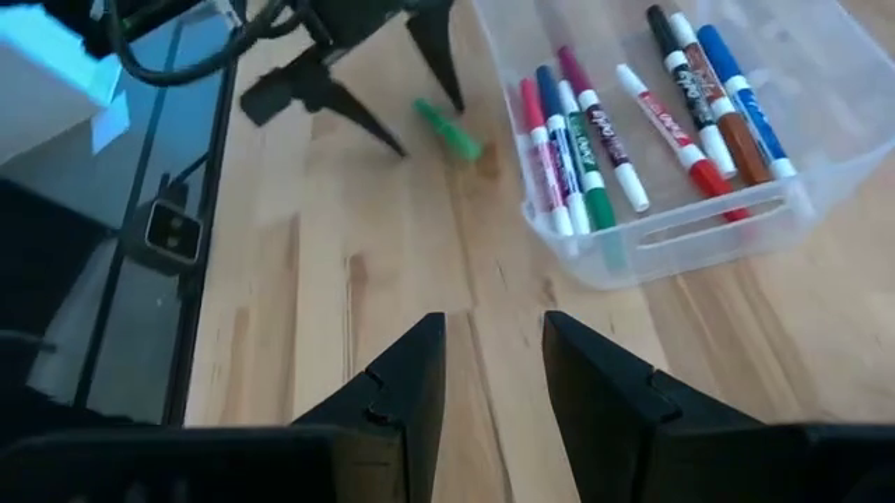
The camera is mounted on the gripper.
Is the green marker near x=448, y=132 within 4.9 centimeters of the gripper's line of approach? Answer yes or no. yes
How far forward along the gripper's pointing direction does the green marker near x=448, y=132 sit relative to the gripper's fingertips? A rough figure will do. 25 centimeters
